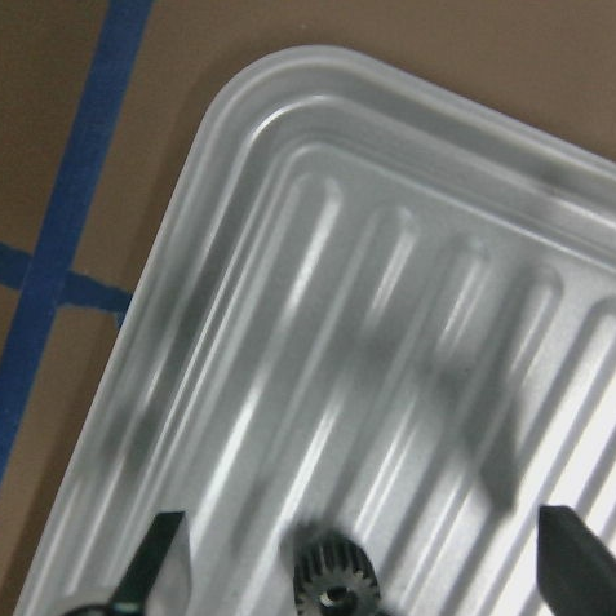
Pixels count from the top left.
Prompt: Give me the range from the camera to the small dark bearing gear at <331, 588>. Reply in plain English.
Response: 0.150 metres from the camera.

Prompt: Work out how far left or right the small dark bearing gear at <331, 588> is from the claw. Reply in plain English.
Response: Roughly 0.008 metres to the left for the small dark bearing gear at <331, 588>.

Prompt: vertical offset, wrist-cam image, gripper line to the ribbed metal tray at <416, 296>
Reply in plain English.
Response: 0.061 metres up in the tool frame.

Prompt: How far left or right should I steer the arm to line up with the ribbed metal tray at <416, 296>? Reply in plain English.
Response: Maybe 0.014 metres to the right.

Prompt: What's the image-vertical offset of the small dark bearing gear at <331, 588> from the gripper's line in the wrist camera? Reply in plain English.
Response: Just 0.011 metres down.

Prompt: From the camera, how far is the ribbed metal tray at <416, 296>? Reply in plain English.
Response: About 0.152 metres.

